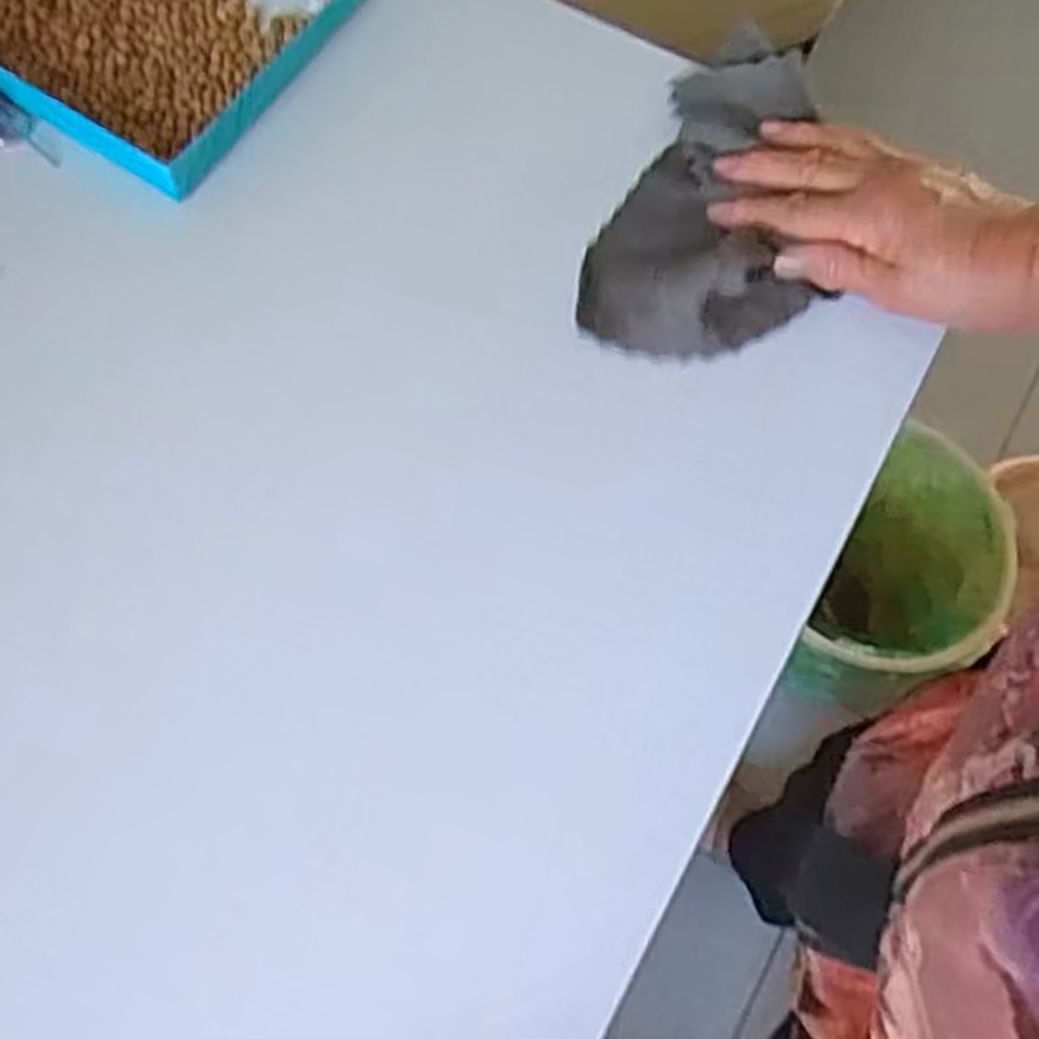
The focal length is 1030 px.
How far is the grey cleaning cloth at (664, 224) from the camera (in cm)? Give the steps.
Opposite edges: (700, 65), (700, 359)
Actual size ≈ 15.0 cm
Size in pixels = 359 − 65 = 294 px
Distance = focal length × actual size ÷ size in pixels = 1030 × 15.0 ÷ 294 = 52.6 cm
